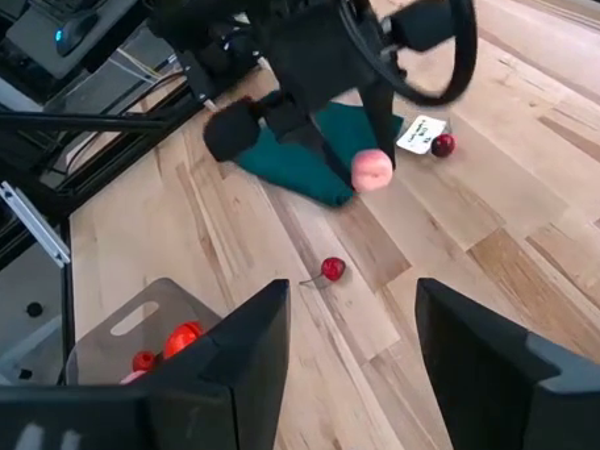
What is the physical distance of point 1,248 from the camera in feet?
2.518

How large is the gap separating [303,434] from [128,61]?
2860 mm

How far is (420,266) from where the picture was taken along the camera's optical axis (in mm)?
383

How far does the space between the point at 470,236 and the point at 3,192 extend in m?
0.669

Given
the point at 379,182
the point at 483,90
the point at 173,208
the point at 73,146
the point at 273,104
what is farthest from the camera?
the point at 73,146

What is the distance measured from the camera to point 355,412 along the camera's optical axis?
349mm

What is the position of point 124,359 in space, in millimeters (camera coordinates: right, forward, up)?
(-188, 466, -145)

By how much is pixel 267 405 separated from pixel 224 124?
242 mm

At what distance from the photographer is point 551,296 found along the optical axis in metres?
0.318

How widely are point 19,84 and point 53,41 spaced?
2.770 metres

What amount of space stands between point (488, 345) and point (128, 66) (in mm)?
3112

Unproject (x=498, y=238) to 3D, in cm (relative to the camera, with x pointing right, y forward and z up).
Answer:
(17.1, 36.1, -1.2)

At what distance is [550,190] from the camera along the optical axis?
0.358 meters

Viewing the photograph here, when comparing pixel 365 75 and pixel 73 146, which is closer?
pixel 365 75

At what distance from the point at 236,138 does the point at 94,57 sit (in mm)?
862

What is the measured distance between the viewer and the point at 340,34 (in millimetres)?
236

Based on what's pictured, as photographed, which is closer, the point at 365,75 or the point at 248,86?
the point at 365,75

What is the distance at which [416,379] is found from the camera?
338mm

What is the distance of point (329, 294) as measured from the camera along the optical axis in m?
0.416

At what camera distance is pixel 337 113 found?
0.516 metres

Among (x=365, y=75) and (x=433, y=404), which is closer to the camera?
(x=365, y=75)

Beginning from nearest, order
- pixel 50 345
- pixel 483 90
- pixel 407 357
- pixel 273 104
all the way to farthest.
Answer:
pixel 273 104, pixel 407 357, pixel 483 90, pixel 50 345

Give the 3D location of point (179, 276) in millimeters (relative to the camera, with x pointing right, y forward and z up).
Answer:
(-147, 531, -63)
